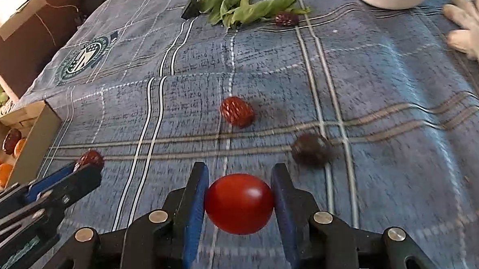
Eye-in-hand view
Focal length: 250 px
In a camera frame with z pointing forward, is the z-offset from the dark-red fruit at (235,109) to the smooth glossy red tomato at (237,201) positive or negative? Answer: negative
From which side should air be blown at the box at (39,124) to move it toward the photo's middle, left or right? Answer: left
